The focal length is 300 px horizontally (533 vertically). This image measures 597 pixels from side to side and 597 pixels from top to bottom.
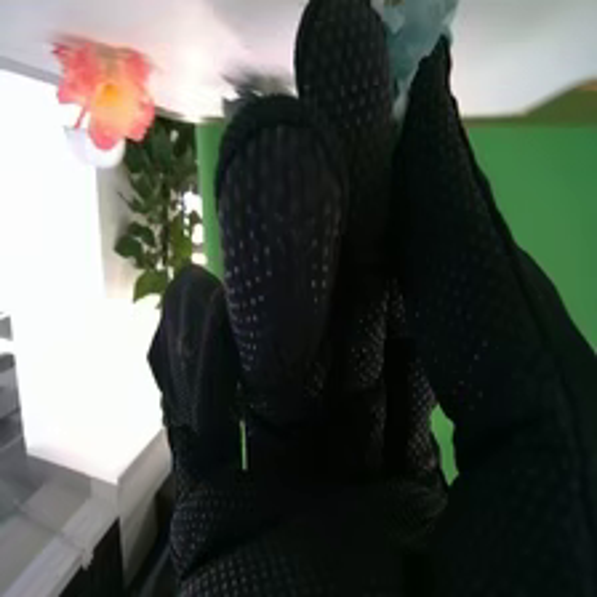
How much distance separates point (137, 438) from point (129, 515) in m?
0.384

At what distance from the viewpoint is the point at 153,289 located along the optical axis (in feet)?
8.764

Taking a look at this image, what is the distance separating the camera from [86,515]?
101.67 inches

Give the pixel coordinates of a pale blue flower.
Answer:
[417,38]

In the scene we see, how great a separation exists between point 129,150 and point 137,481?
5.505 ft

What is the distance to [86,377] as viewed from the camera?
2608mm

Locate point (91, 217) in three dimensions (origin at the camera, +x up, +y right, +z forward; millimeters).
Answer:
(357, -1680, 2395)

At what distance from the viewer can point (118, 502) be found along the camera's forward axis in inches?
103.09

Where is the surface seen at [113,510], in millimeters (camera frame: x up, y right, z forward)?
(-1059, -1654, 2624)

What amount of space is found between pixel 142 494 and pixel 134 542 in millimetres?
237

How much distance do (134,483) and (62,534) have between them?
538 mm

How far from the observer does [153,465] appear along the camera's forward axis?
2944mm

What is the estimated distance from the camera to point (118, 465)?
2.652 metres

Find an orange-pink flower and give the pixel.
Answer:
[105, 94]

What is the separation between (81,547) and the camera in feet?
7.866

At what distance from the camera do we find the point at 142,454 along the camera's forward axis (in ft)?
9.307
